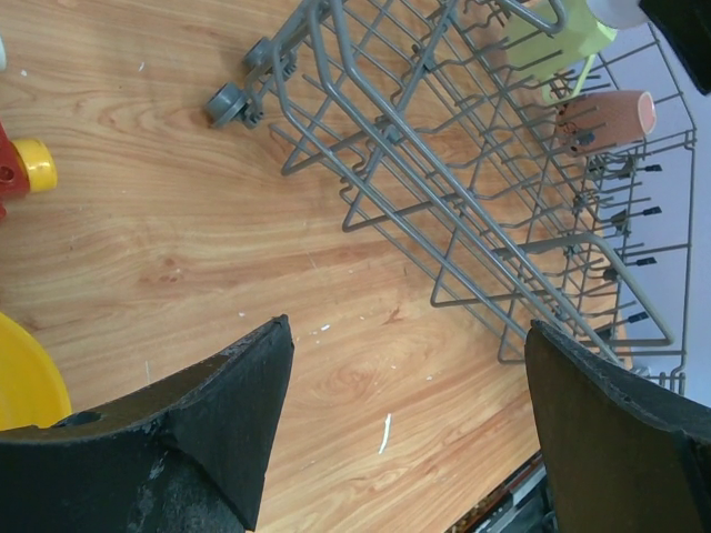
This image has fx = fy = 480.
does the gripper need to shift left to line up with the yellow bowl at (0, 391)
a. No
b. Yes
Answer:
b
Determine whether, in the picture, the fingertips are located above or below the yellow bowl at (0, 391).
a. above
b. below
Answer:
a
